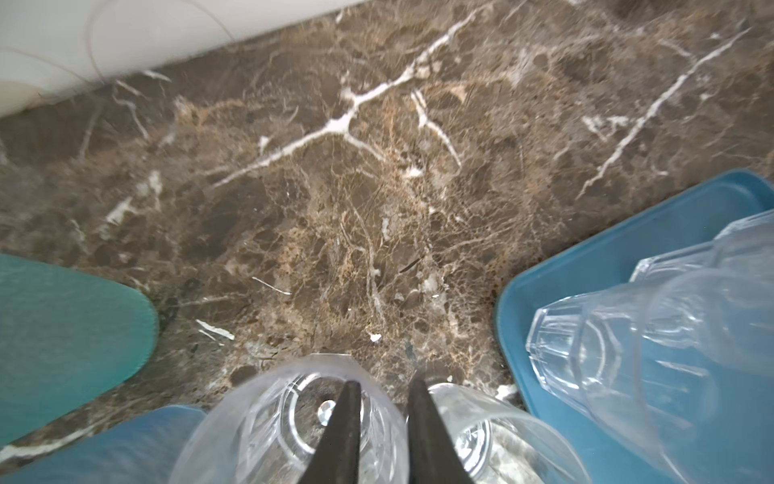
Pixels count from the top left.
With the gripper as reference, the dark teal tray located at x=683, y=222 sits to the right.
Seen from the camera, the dark teal tray located at x=683, y=222 lies at a depth of 218 mm.
